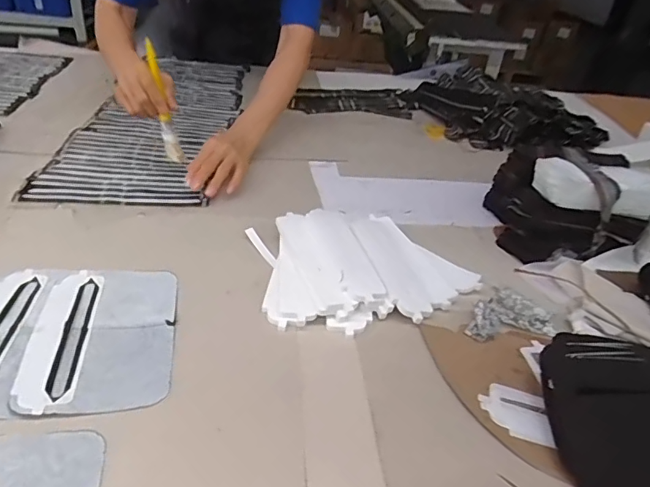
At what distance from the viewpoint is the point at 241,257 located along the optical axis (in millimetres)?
621

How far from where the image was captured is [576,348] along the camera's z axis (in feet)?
1.536

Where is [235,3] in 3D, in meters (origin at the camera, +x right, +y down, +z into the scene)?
(-0.240, -0.643, 1.317)

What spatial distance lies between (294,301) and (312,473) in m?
0.195

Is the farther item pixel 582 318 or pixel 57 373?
pixel 582 318

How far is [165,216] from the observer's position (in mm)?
687

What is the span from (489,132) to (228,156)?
557 mm

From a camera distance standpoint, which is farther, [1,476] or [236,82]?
[236,82]

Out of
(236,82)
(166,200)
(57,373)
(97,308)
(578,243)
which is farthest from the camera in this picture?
(236,82)

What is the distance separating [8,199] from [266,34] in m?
0.895

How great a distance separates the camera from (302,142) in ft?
3.438

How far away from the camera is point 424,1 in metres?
2.084

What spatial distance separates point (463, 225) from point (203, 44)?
100.4cm

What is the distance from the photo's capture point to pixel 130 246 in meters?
0.614

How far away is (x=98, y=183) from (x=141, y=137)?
164 millimetres

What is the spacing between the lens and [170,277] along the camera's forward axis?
57.2 centimetres

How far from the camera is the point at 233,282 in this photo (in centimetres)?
57.6

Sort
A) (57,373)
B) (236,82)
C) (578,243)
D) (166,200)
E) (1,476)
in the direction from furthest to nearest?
1. (236,82)
2. (166,200)
3. (578,243)
4. (57,373)
5. (1,476)

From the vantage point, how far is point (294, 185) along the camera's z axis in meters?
0.817

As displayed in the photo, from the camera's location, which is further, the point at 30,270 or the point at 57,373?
the point at 30,270

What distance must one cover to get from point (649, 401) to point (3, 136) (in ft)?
3.284

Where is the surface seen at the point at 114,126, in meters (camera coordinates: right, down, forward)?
(-0.393, -0.218, 0.919)

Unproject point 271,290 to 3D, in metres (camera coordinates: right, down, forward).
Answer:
(-0.062, 0.054, 0.561)
